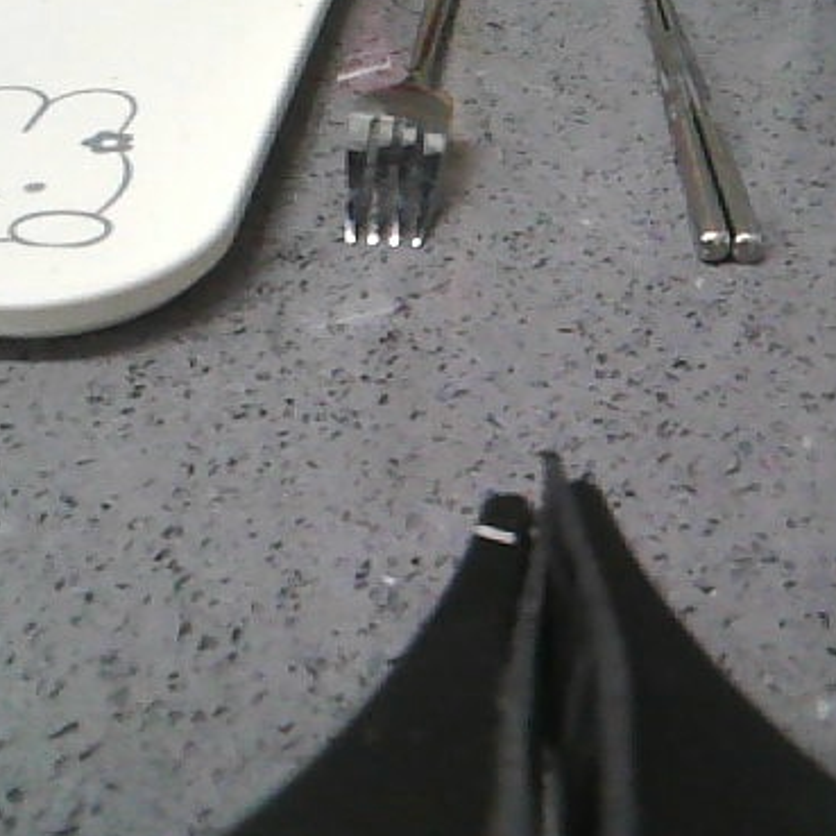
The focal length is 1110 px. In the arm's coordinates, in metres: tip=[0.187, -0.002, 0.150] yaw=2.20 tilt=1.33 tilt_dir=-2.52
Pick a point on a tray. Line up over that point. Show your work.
Tray: pixel (60, 41)
Where the gripper would land: (557, 813)
Gap right in the picture: about -0.132 m
Gap up in the picture: about 0.215 m
Picture right, in the arm's axes = (cos(yaw), sin(yaw)) = (cos(2.20), sin(2.20)) = (-0.589, 0.808)
Picture up, in the arm's axes = (-sin(yaw), cos(yaw)) = (-0.808, -0.589)
Move = gap right * picture right + gap up * picture up = -0.132 * (-0.589, 0.808) + 0.215 * (-0.808, -0.589) = (-0.096, -0.233) m
New position = tip + move = (0.187, -0.002) + (-0.096, -0.233) = (0.091, -0.235) m
Distance to move = sqrt((-0.096)^2 + (-0.233)^2) = 0.252 m
Already lined up (within 0.02 m)? 0.252 >= 0.02, so no
